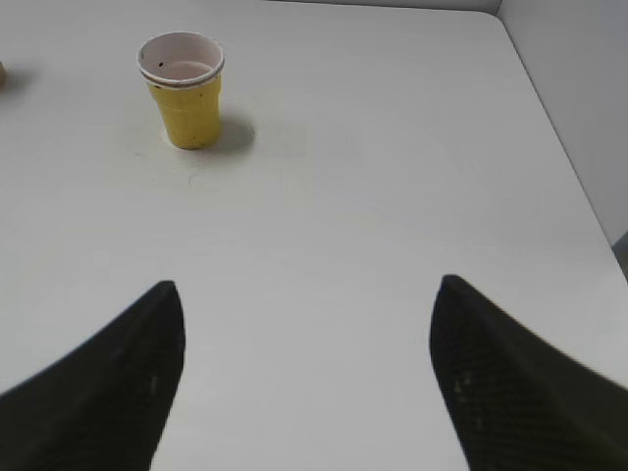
**how wide would u say the cup near 180,64 is**
About 5.6 centimeters across.

**Measure longest side of the cup near 180,64.**
Around 9.8 centimeters long.

